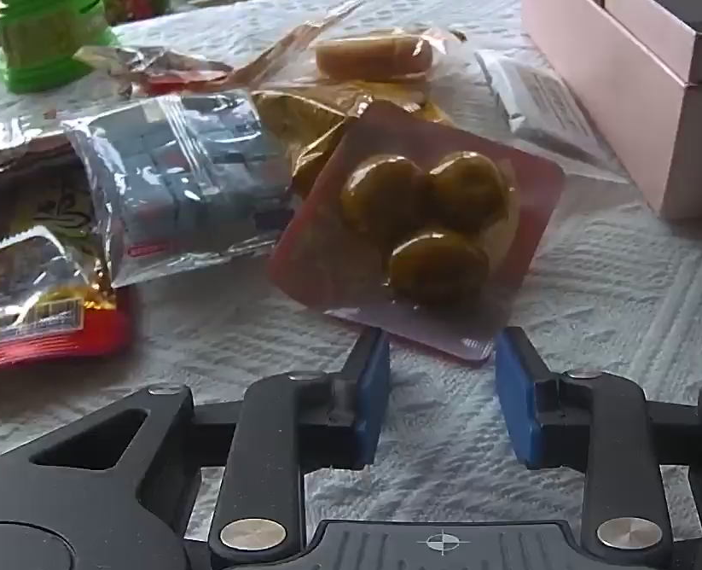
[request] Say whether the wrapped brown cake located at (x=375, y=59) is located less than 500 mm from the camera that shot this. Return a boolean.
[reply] True
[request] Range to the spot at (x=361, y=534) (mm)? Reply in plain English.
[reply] The z-distance from the camera to the spot at (x=361, y=534) is 67 mm.
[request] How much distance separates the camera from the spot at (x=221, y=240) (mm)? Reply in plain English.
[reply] The spot at (x=221, y=240) appears at a camera distance of 199 mm.
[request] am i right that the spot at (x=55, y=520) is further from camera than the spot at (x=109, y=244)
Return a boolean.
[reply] False
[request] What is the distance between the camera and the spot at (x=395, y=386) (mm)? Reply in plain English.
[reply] In this image, the depth of the spot at (x=395, y=386) is roughly 171 mm.
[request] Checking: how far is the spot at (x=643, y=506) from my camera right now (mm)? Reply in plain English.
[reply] The distance between the camera and the spot at (x=643, y=506) comes out to 65 mm.
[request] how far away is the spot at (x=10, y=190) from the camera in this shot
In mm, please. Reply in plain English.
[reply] The estimated depth of the spot at (x=10, y=190) from the camera is 236 mm.
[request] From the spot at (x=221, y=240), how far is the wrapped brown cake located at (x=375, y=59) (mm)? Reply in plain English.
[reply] From the spot at (x=221, y=240) to the wrapped brown cake located at (x=375, y=59) it is 135 mm.
